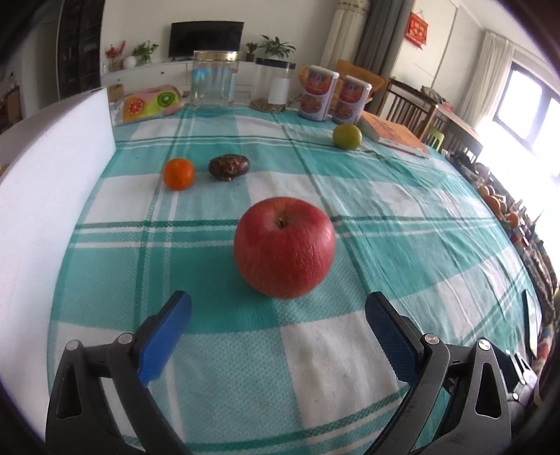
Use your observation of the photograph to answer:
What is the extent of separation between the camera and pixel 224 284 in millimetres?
149

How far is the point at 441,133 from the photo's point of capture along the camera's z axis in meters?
1.52

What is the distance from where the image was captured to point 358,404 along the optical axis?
0.340 ft

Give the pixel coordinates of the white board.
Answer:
(46, 196)

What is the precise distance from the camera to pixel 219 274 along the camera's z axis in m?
0.15

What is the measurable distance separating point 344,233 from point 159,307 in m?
0.17

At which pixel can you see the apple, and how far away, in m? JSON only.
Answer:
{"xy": [284, 247], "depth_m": 0.116}

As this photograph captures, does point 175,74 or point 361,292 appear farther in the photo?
point 175,74

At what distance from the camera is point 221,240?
173 mm

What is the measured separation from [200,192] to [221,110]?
249 mm

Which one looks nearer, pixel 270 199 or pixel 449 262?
pixel 270 199

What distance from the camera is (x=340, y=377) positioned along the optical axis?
11.7 centimetres

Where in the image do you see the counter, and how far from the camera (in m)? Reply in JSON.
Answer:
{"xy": [350, 350], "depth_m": 0.131}

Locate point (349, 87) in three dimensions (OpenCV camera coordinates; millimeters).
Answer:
(157, -314, 374)

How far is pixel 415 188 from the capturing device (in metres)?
0.32

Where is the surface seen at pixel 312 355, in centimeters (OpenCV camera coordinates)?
(2.3, 8.2, 12.6)

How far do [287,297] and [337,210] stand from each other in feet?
0.43

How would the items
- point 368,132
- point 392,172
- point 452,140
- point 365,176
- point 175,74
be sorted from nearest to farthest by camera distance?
1. point 365,176
2. point 392,172
3. point 368,132
4. point 175,74
5. point 452,140

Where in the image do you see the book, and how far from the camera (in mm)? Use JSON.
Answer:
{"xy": [396, 135], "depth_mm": 441}

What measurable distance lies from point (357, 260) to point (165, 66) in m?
2.77

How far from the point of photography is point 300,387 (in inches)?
4.35
